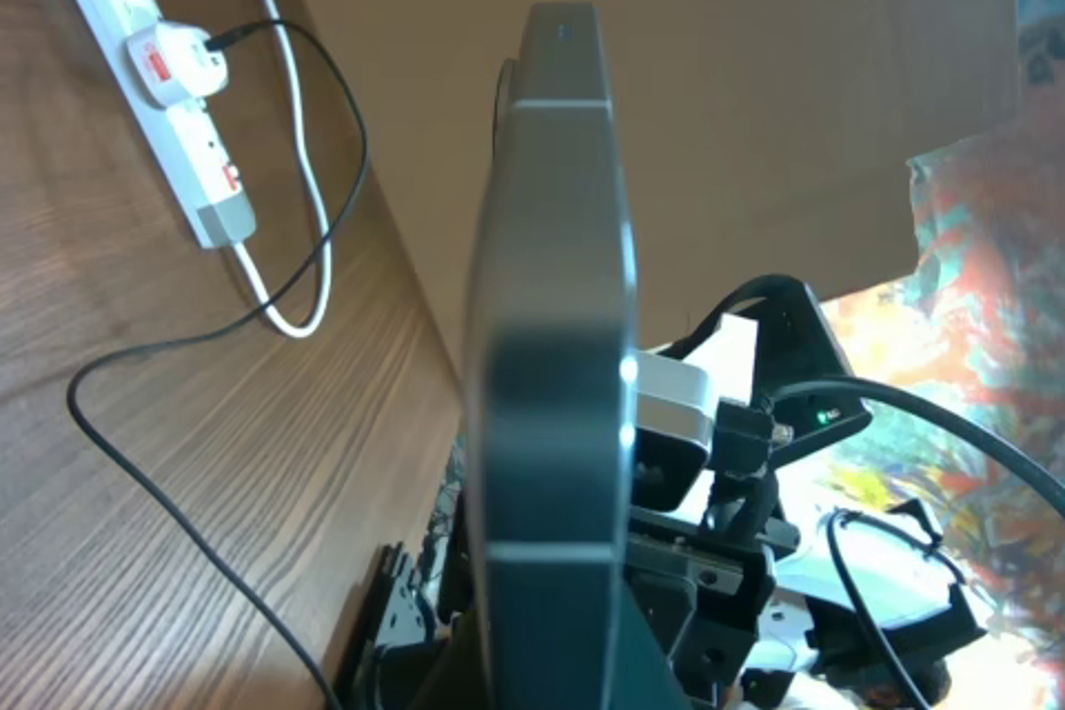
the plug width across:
4.6 centimetres
